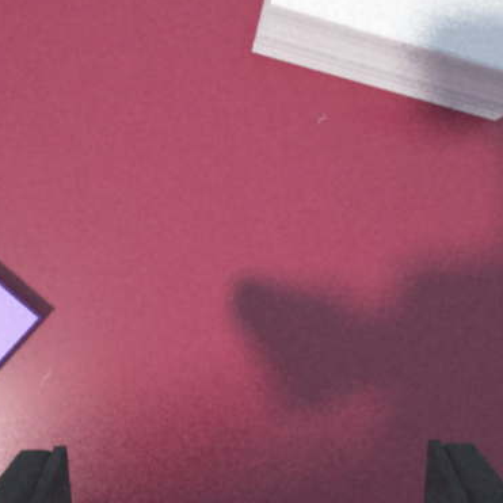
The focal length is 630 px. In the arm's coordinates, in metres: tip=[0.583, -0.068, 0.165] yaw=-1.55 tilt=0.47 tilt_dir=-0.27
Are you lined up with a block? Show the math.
Block: pixel (412, 3)
Going straight down, the gripper lands at: (204, 393)
Error right in the picture ~ 0.069 m
Error up in the picture ~ 0.134 m
Picture right, in the arm's axes = (cos(yaw), sin(yaw)) = (cos(-1.55), sin(-1.55)) = (0.021, -1.000)
Picture up, in the arm's axes = (-sin(yaw), cos(yaw)) = (1.000, 0.021)
Move = error right * picture right + error up * picture up = 0.069 * (0.021, -1.000) + 0.134 * (1.000, 0.021) = (0.135, -0.066) m
New position = tip + move = (0.583, -0.068) + (0.135, -0.066) = (0.718, -0.134) m
Distance to move = sqrt(0.135**2 + (-0.066)**2) = 0.150 m
Lined up (within 0.02 m)? 0.150 >= 0.02, so no
